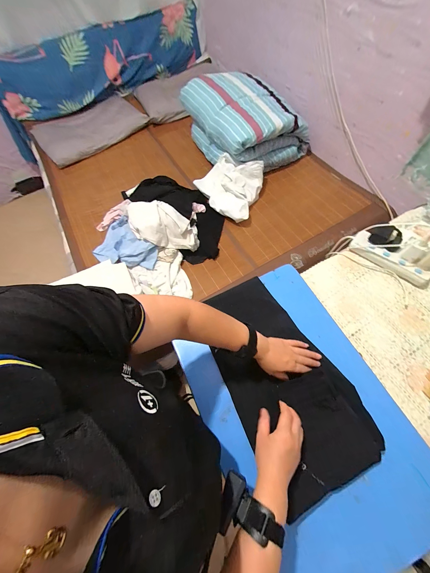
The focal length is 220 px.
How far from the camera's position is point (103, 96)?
1.604 m

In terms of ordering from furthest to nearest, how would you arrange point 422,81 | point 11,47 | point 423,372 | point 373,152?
1. point 11,47
2. point 373,152
3. point 422,81
4. point 423,372

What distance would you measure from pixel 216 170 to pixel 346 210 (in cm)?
73.8

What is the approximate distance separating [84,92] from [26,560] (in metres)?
2.222

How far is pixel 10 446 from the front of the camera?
126 millimetres

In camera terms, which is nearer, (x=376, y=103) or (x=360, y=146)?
(x=376, y=103)

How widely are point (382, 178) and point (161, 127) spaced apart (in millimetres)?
1535

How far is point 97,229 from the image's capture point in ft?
3.941

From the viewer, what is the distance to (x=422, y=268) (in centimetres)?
58.2

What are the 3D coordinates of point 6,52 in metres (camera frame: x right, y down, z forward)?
(-1.187, -1.335, 1.233)

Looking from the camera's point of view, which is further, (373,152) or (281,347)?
(373,152)

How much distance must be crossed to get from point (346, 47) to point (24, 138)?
6.949ft

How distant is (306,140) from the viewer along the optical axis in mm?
1227

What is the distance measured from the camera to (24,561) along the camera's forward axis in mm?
120

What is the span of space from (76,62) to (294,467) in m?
2.295

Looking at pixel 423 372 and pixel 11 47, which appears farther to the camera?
pixel 11 47

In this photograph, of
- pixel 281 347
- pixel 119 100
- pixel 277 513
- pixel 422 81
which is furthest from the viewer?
pixel 119 100

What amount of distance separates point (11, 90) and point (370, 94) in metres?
2.123

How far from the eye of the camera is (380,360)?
20.89 inches

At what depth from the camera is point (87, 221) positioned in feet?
4.019

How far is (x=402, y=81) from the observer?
87.3 centimetres

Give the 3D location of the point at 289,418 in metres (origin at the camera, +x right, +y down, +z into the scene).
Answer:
(0.136, 0.242, 0.396)

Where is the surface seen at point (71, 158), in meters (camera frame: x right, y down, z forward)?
(-1.024, -0.916, 1.541)
